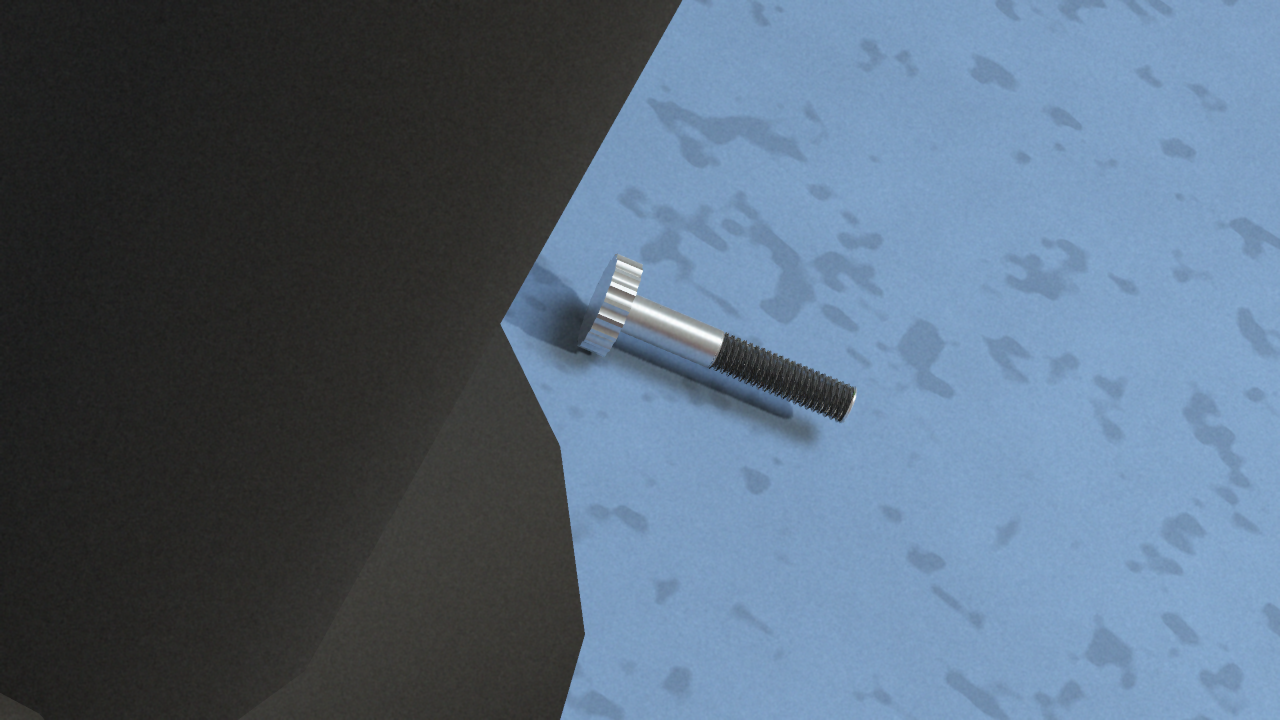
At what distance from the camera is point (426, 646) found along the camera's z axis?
305mm

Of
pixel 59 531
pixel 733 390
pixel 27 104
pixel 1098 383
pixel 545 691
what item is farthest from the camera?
pixel 1098 383

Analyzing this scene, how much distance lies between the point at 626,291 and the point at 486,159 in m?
0.28

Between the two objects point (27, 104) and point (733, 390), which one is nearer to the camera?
point (27, 104)

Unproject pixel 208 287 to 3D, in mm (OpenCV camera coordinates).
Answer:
(-28, -5, 243)

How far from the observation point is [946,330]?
22.32 inches

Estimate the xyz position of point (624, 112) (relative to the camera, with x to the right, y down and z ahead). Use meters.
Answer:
(-0.002, -0.038, 0.573)

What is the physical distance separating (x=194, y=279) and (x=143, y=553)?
0.03m

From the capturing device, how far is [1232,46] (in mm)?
657

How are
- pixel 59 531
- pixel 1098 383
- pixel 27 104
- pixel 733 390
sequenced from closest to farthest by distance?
1. pixel 27 104
2. pixel 59 531
3. pixel 733 390
4. pixel 1098 383

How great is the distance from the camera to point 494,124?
24.0 centimetres

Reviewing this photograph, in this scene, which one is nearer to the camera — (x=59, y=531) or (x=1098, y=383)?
(x=59, y=531)

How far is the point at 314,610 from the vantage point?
28.4 cm

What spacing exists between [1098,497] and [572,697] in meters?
0.11

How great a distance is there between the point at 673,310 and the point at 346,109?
0.30 metres

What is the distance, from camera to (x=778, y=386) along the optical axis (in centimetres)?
53.1

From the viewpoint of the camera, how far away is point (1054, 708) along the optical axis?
0.52 metres

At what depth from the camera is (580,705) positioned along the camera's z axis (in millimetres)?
481

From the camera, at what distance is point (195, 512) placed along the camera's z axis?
0.853 feet

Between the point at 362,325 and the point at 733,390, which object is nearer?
the point at 362,325

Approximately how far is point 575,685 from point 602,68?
0.809 ft

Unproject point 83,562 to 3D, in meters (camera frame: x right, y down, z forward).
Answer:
(-0.039, 0.014, 0.262)
